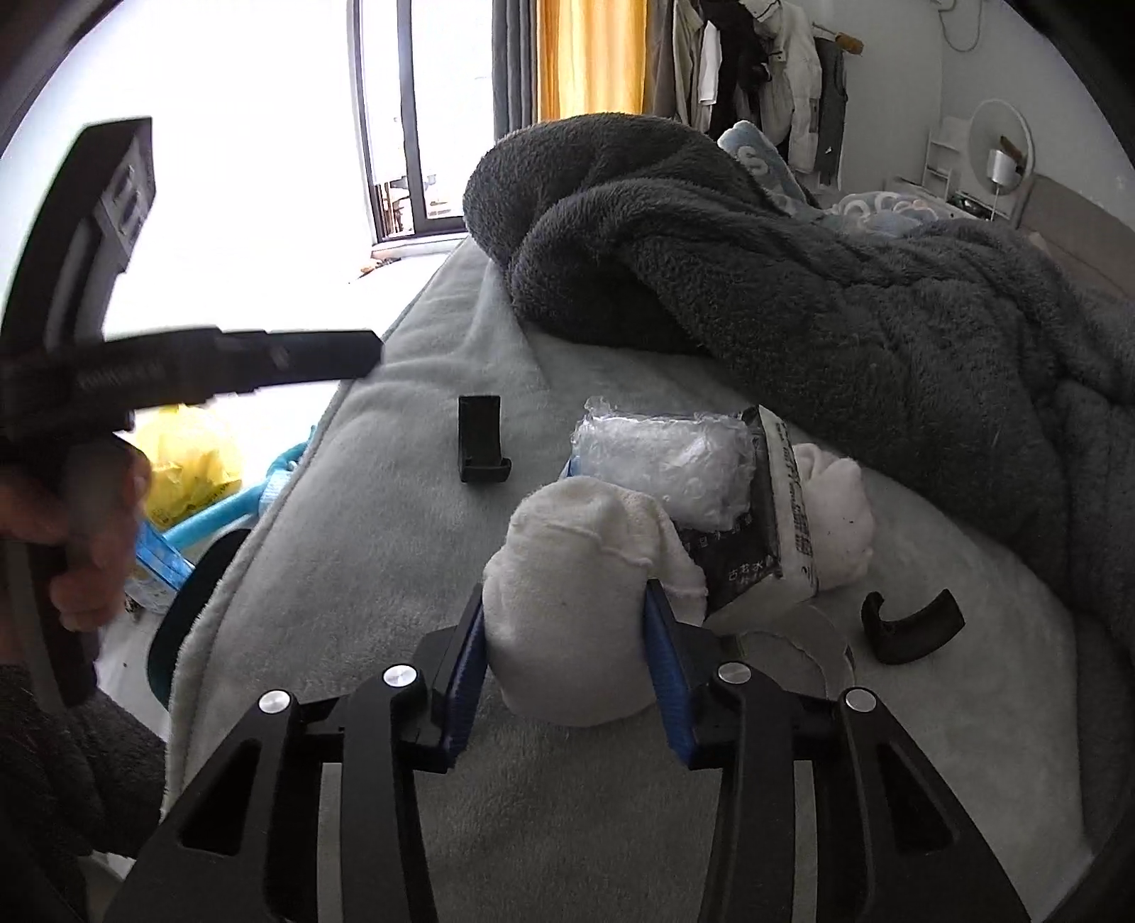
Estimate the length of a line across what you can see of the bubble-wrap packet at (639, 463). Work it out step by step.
Actual size ≈ 6.6 cm
Edges: (569, 459), (755, 472)
Size in pixels = √((755 - 569)² + (472 - 459)²) = 186 px
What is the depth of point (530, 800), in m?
0.10
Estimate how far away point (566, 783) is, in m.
0.10
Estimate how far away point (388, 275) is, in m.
1.72
